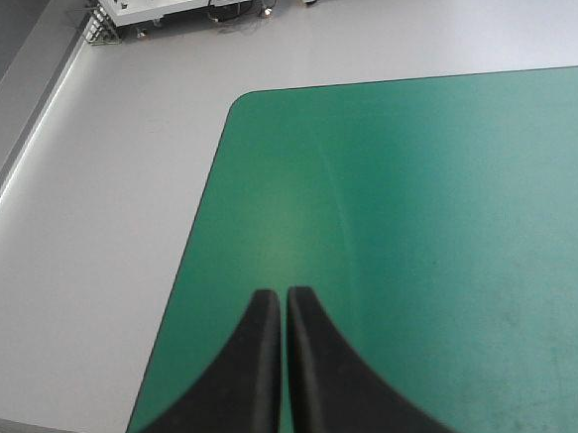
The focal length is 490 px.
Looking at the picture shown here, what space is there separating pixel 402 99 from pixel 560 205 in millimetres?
205

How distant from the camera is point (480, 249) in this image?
451mm

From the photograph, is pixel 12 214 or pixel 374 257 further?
pixel 12 214

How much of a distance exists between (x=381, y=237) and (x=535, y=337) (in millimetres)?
153

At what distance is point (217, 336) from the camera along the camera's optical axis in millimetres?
471

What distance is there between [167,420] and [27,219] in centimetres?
83.0

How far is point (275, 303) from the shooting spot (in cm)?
10.8

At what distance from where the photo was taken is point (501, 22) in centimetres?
77.4

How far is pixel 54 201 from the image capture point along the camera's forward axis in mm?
797

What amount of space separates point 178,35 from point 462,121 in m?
0.678

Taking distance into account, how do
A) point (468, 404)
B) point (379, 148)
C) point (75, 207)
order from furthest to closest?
point (75, 207), point (379, 148), point (468, 404)

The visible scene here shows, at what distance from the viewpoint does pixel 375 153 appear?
53.8cm

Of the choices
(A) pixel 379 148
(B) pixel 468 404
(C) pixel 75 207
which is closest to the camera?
(B) pixel 468 404

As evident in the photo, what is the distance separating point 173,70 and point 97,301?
0.476 meters

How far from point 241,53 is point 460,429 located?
73.1 cm

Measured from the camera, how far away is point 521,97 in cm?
52.6

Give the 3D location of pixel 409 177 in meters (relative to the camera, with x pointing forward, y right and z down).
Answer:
(0.510, 0.125, -0.040)

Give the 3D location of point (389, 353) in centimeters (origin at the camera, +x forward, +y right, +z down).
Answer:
(42.5, 8.5, 11.6)

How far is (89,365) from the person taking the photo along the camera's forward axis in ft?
2.007

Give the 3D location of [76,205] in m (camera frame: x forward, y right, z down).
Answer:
(0.777, -0.338, -0.018)

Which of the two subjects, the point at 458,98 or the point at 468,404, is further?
the point at 458,98

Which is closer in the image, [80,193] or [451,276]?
[451,276]

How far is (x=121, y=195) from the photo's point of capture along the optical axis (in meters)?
0.762
